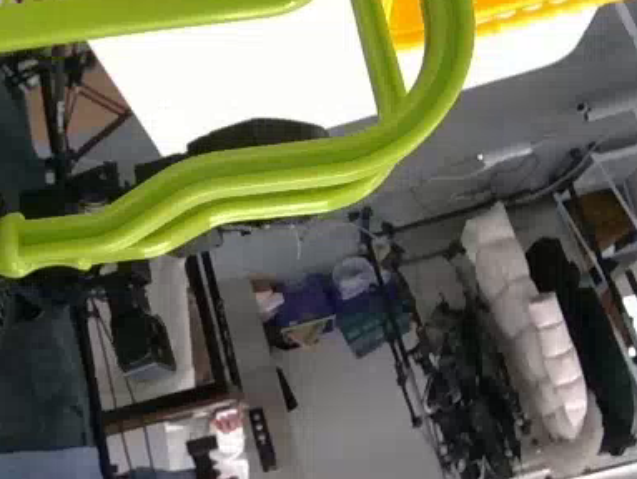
Under 1 m from the camera, the surface at (x=546, y=243)? Write 1 for yes and 0 for no.
Answer: 0
Camera distance of the surface at (x=468, y=468) (m)?
Answer: 3.17 m
What's the depth to the surface at (x=353, y=217) (m)?
Answer: 3.55 m
Which is closer to the camera if you compare the surface at (x=107, y=471) and the surface at (x=494, y=398)?
Answer: the surface at (x=107, y=471)
Depth estimate for the surface at (x=283, y=418), please. I need it in m.
Answer: 3.83 m
